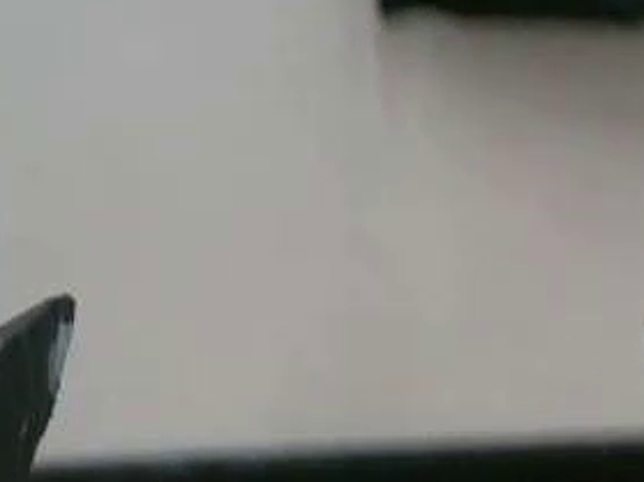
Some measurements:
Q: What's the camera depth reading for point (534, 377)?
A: About 55.9 centimeters.
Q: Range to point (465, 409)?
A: Roughly 56.8 centimeters from the viewpoint.
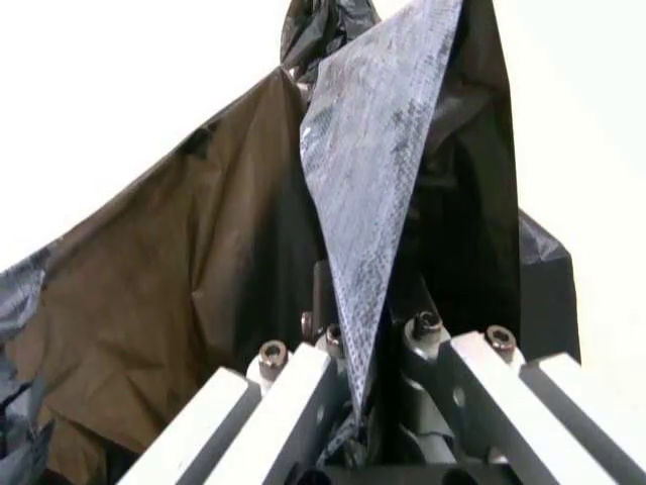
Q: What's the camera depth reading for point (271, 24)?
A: About 27.6 centimeters.
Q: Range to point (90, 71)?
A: Roughly 32.8 centimeters from the viewpoint.
